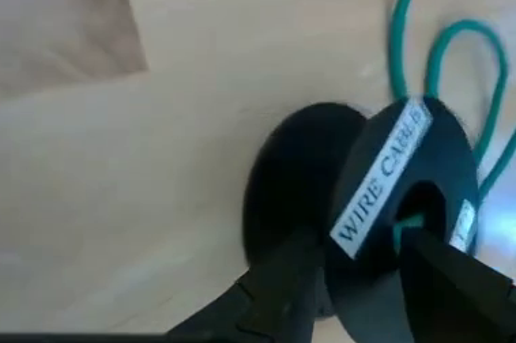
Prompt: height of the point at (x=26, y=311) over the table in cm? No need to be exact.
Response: 0

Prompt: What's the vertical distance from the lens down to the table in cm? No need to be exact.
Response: 10

